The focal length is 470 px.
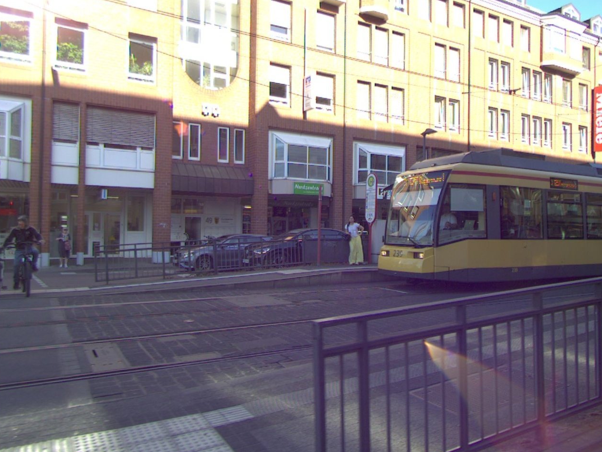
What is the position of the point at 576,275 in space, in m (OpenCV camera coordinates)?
(7.57, 1.30, 12.89)

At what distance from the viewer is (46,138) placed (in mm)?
19044

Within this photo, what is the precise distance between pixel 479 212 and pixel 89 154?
53.1 ft

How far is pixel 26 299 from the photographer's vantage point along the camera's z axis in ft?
29.9

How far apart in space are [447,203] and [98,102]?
15.5m

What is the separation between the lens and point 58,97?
19.3 m

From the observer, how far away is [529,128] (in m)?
34.4

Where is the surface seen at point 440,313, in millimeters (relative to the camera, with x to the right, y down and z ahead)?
(2494, 1493, 8377)

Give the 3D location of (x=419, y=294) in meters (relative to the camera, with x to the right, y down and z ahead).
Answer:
(2.74, 1.51, 10.83)

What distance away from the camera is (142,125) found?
69.2 ft

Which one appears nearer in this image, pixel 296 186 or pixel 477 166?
pixel 477 166

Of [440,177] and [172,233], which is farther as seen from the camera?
[172,233]

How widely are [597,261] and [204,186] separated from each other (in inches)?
637

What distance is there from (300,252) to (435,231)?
4848 mm

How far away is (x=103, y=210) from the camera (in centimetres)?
2365

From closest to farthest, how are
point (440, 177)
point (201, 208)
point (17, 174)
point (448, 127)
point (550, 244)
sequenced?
point (440, 177) → point (550, 244) → point (17, 174) → point (201, 208) → point (448, 127)

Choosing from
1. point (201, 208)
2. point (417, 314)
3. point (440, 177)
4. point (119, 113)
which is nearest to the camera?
point (417, 314)

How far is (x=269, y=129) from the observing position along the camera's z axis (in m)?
24.2

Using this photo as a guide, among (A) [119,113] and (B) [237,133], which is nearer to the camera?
(A) [119,113]

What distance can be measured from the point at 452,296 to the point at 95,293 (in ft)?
25.2

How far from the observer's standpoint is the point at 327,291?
1086cm

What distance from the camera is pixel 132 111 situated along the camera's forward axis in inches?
822

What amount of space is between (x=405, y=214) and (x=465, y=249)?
7.92ft
